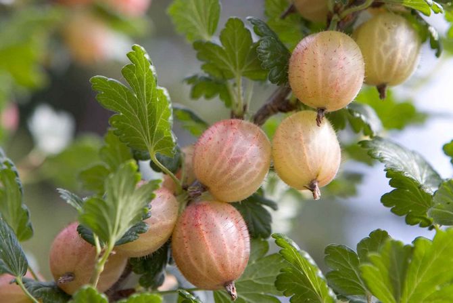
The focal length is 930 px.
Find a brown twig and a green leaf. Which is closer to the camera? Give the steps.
Brown twig: pixel (274, 106), depth ~ 25.9 cm
Green leaf: pixel (138, 106), depth ~ 23.4 cm
Depths: 23.4 < 25.9
Closer to the camera: green leaf
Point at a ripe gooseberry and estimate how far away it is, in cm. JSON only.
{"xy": [211, 245], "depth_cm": 22.8}
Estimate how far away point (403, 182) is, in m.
0.244
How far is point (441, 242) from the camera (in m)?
0.210
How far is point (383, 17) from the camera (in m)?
0.254
